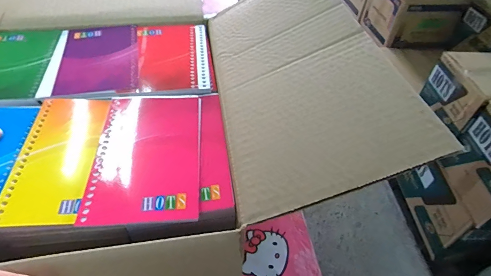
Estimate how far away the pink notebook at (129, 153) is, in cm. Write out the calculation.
Edge pixels: (137, 97), (137, 223)
True span ≈ 10.2 cm
Apparent span = 223 - 97 = 126 px
Focal length ≈ 320 px
Distance = focal length · true span / apparent span = 320 · 10.2 / 126 = 25.9 cm
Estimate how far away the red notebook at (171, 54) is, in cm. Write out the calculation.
Edge pixels: (137, 58), (211, 58)
True span ≈ 8.2 cm
Apparent span = 211 - 137 = 74 px
Distance = focal length · true span / apparent span = 320 · 8.2 / 74 = 35.5 cm
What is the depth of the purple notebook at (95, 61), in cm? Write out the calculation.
Edge pixels: (60, 61), (137, 60)
True span ≈ 8.4 cm
Apparent span = √((137 - 60)² + (61 - 60)²) = 77 px
Distance = focal length · true span / apparent span = 320 · 8.4 / 77 = 34.9 cm
